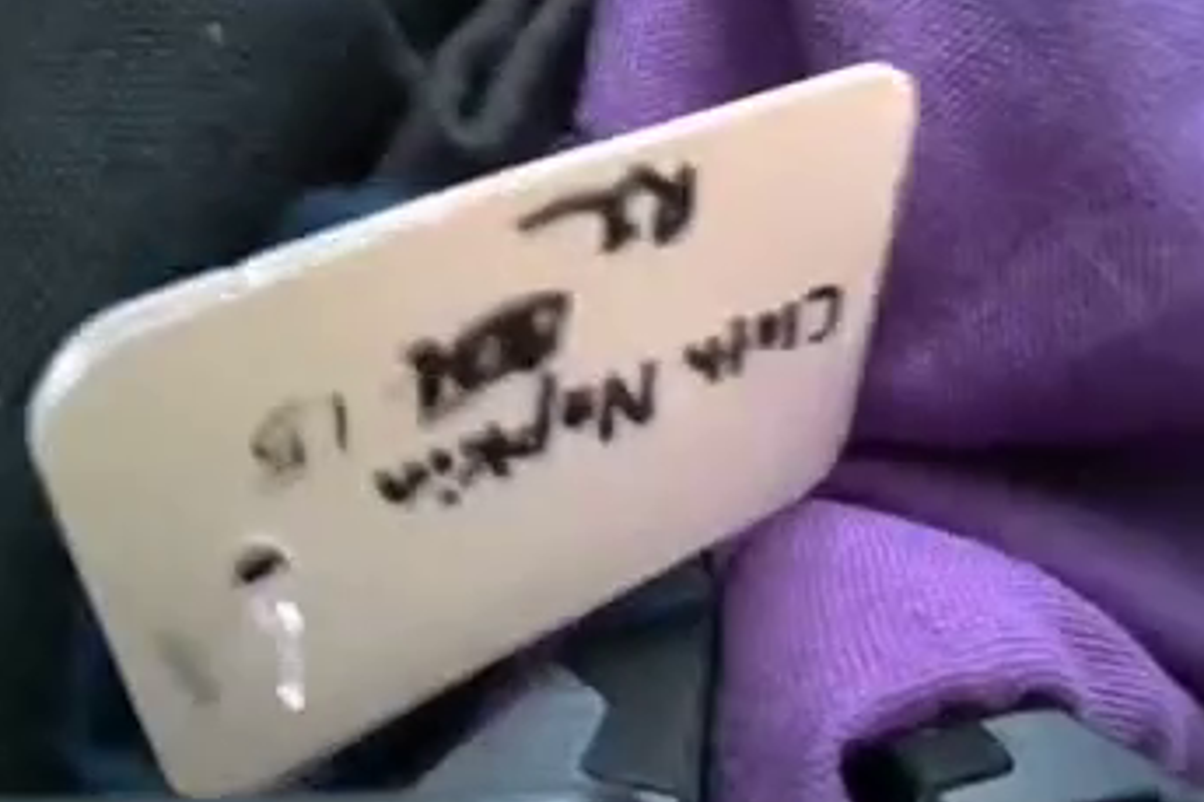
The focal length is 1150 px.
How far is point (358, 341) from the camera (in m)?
0.061
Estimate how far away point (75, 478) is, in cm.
5.7
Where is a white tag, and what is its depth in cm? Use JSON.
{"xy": [397, 436], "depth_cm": 6.5}
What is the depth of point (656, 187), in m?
0.067
